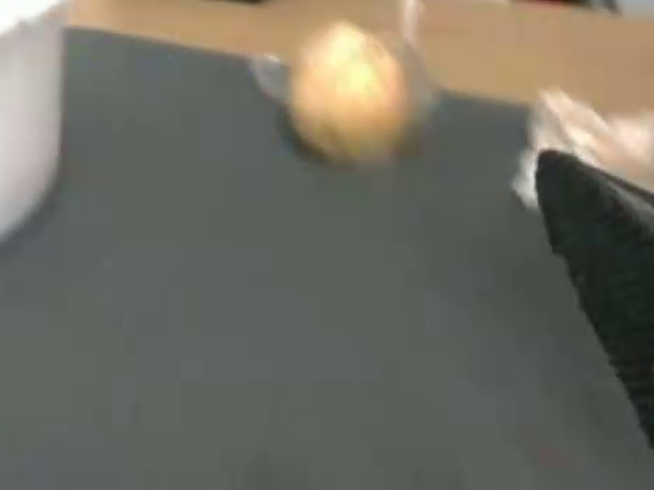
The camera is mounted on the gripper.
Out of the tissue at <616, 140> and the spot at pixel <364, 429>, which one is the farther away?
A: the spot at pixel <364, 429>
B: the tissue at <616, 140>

B: the tissue at <616, 140>

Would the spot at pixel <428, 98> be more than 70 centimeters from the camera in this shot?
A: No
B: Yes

A: No

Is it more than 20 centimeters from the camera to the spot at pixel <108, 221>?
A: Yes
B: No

A: Yes

